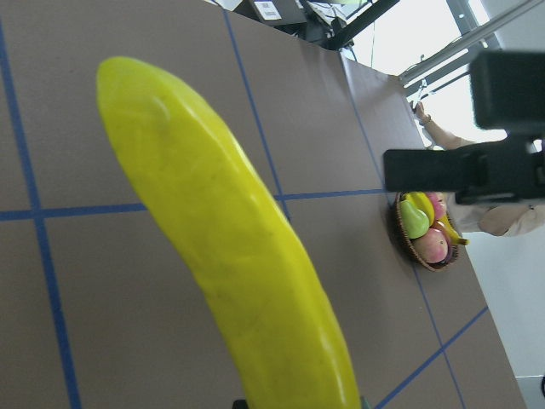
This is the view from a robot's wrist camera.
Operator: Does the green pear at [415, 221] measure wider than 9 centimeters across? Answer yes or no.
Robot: No.
